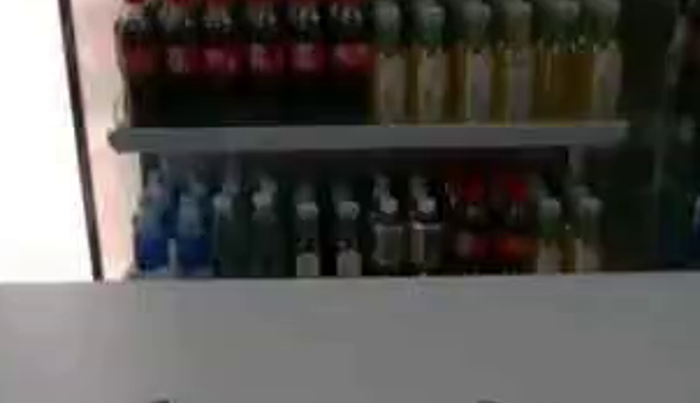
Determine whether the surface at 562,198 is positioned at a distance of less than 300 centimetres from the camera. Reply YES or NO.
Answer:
YES
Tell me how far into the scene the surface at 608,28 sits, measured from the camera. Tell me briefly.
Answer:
It's 132 centimetres away.
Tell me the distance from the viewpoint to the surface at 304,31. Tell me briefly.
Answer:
That's 129 centimetres.
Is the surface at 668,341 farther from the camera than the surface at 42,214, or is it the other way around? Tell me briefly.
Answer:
The surface at 42,214, I'd say.
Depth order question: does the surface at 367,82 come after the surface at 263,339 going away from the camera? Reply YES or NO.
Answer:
YES
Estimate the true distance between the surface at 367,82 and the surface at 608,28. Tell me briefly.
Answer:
Looks like 41 centimetres.
